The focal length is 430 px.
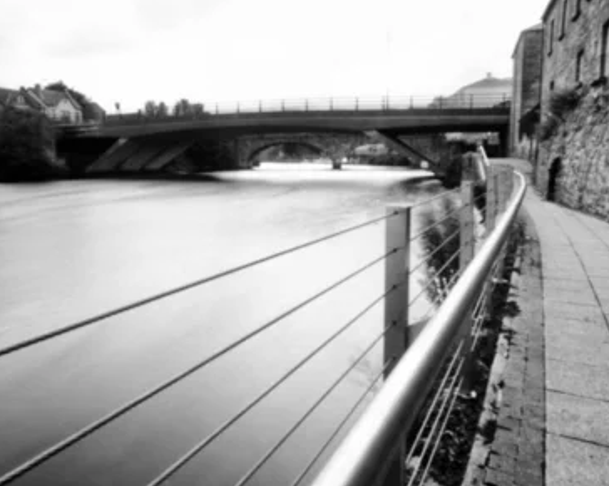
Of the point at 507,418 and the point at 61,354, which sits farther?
the point at 61,354

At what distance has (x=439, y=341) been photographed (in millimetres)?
1167

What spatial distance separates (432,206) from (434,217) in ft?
11.2

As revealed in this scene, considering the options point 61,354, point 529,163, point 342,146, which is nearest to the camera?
point 61,354

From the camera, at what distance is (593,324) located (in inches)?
130

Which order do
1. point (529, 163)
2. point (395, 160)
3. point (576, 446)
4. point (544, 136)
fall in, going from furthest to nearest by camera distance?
1. point (395, 160)
2. point (529, 163)
3. point (544, 136)
4. point (576, 446)

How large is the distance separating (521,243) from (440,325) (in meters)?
5.33

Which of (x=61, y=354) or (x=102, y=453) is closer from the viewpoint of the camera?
(x=102, y=453)

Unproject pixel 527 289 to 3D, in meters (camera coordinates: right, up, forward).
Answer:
(2.06, -0.38, 4.07)

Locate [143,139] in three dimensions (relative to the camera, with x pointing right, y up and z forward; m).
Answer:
(-14.11, 9.30, 36.86)

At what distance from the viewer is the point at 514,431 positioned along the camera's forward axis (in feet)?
7.25

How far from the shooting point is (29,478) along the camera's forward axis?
4.46m

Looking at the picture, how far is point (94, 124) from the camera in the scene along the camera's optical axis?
34752 millimetres

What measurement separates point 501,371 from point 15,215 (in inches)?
844

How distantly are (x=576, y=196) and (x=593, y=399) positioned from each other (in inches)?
332

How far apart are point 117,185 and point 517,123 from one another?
27.3m

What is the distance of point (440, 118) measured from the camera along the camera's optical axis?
23.6 m

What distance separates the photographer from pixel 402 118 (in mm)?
23804

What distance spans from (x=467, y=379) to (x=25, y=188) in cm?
3259

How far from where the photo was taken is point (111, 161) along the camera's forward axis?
40.0 meters

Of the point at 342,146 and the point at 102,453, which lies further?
the point at 342,146

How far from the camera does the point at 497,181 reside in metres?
5.79

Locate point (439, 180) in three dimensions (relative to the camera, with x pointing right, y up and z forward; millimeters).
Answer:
(10101, 4970, 31853)
